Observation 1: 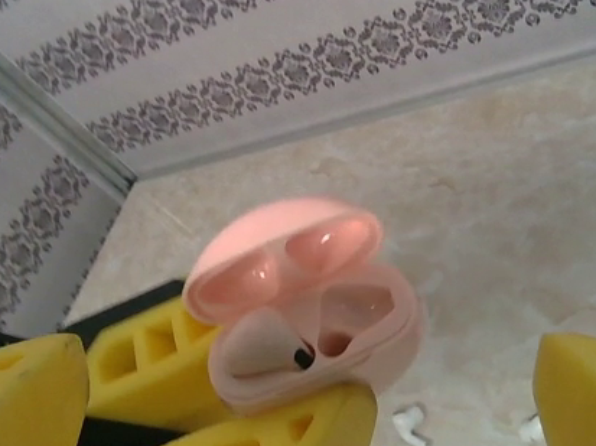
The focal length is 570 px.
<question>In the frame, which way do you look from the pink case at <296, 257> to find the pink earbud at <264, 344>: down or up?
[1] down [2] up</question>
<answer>[1] down</answer>
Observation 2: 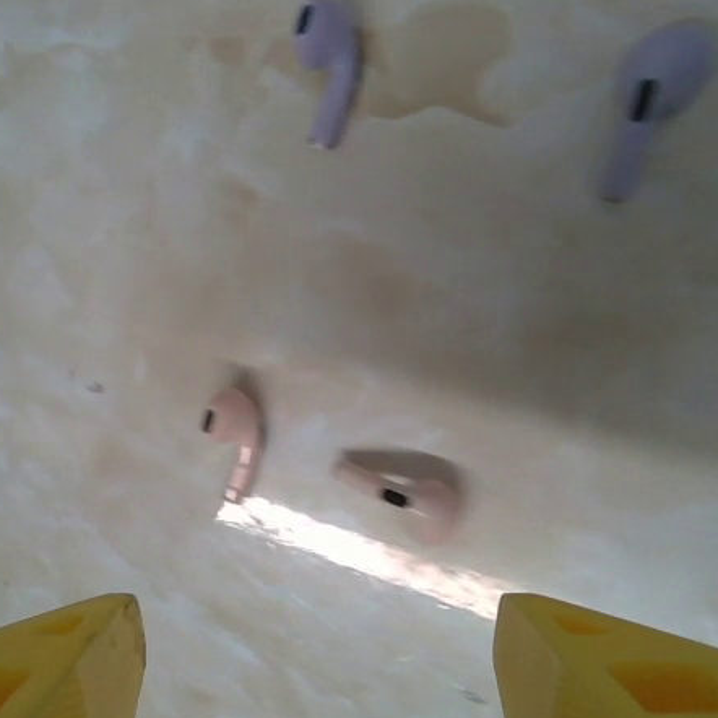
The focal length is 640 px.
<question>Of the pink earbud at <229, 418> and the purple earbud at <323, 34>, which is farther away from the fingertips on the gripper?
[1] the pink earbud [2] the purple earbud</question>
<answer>[2] the purple earbud</answer>
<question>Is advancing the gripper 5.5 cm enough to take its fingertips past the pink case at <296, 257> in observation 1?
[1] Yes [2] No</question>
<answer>[1] Yes</answer>
